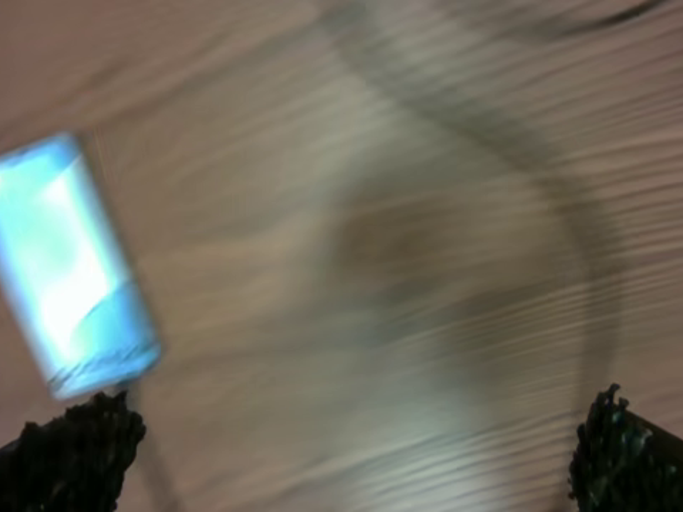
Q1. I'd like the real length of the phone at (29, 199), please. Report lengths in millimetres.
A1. 165 mm.

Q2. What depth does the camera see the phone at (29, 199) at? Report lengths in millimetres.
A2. 294 mm.

